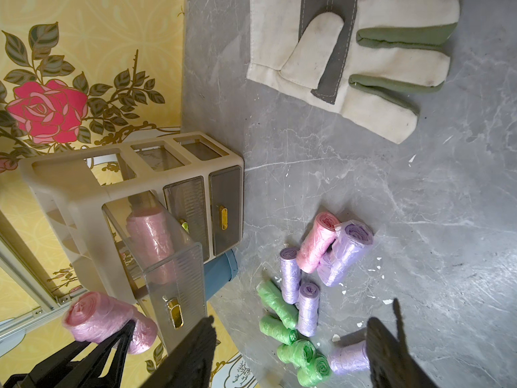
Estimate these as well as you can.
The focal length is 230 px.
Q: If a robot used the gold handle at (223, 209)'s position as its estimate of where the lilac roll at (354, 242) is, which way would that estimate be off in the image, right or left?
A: Left
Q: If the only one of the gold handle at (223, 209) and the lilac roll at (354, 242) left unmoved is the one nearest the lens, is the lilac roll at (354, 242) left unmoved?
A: Yes
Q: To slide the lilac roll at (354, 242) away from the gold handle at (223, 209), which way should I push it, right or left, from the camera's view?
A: Right
